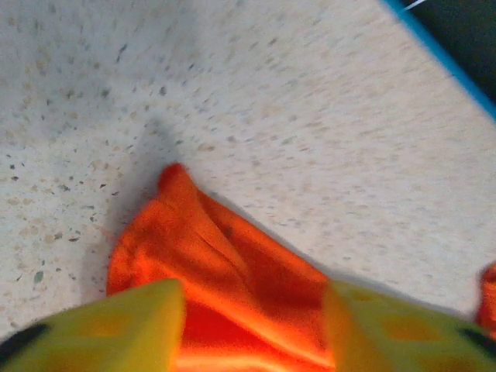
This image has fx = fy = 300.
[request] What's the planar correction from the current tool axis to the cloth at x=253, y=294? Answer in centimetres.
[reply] 0.1 centimetres to the right, 6.3 centimetres down.
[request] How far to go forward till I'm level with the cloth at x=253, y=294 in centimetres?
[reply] 5.9 centimetres.
